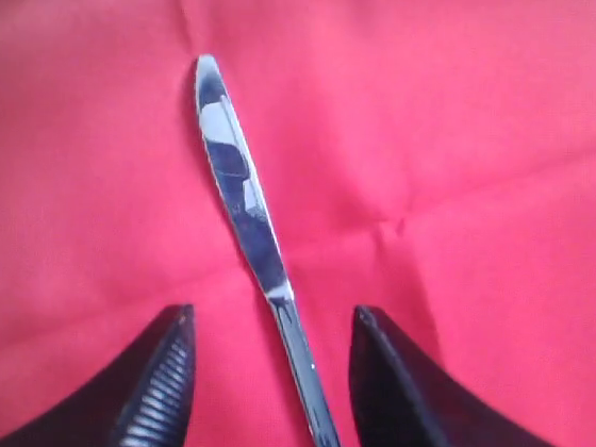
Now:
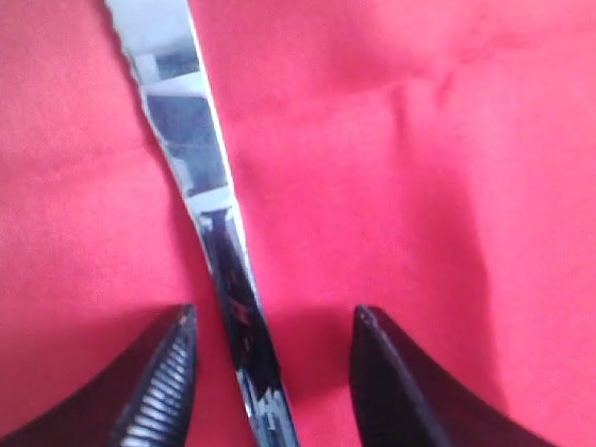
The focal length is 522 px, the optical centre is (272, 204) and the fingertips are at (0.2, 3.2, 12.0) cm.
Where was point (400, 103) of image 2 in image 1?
[378, 238]
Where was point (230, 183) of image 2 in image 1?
[288, 282]
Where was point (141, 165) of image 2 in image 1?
[238, 277]
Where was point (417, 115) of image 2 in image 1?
[387, 242]
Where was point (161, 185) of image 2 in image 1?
[250, 288]
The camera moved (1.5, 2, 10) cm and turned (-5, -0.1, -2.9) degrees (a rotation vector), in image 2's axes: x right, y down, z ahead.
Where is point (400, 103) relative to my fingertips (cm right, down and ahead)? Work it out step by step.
In image 1: (378, 238)
Lens distortion: small
Without the rotation = (378, 238) rotated by (5, 0.1, 2.9) degrees = (378, 198)
Parallax in y = 198 - 103 = 95 px
Pixels from centre = 198 - 204 = -6 px
Depth = (focal length * move down - pixels from centre * move ahead) / parallax = (522 * 2 - (-6) * 10) / 95 = (1044 - (-60)) / 95 = 1104 / 95 = 11.6 cm
Right of the camera = (x - centre x) * depth / focal length = (400 - 272) * 11.6 / 522 = 2.8 cm
Down from the camera = (y - centre y) * depth / focal length = (103 - 204) * 11.6 / 522 = -2.2 cm
Offset = (right, down, depth) - fingertips = (2.8, -2.2, 11.6) - (0.2, 3.2, 12.0) = (2.6, -5.4, -0.4) cm
Is that point where the fingertips would close? no
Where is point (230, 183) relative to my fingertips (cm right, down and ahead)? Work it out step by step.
In image 1: (288, 282)
Lens distortion: small
Without the rotation = (288, 282) rotated by (5, 0.1, 2.9) degrees = (286, 237)
Parallax in x = 286 - 230 = 56 px
Pixels from centre = 286 - 272 = 14 px
Depth = (focal length * move right - pixels from centre * move ahead) / parallax = (522 * 1.5 - 14 * 10) / 56 = (783 - 140) / 56 = 643 / 56 = 11.5 cm
Right of the camera = (x - centre x) * depth / focal length = (230 - 272) * 11.5 / 522 = -0.9 cm
Down from the camera = (y - centre y) * depth / focal length = (183 - 204) * 11.5 / 522 = -0.5 cm
Offset = (right, down, depth) - fingertips = (-0.9, -0.5, 11.5) - (0.2, 3.2, 12.0) = (-1.1, -3.7, -0.5) cm
Is that point where the fingertips would close? no
